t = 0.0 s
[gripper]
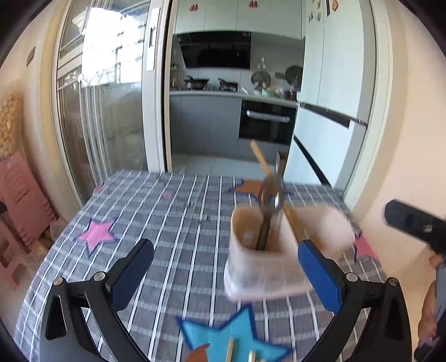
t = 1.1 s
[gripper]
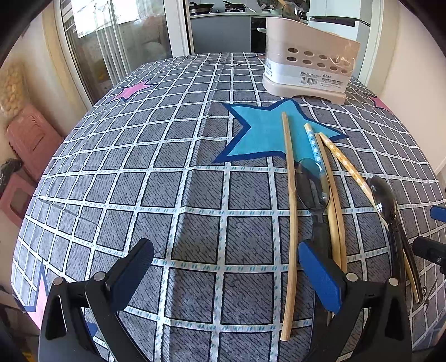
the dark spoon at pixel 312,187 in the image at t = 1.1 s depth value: 14 cm
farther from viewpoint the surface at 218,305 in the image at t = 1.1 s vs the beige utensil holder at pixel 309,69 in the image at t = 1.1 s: the beige utensil holder at pixel 309,69 in the image at t = 1.1 s
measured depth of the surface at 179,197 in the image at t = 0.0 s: 43 cm
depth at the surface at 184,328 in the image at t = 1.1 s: 8 cm
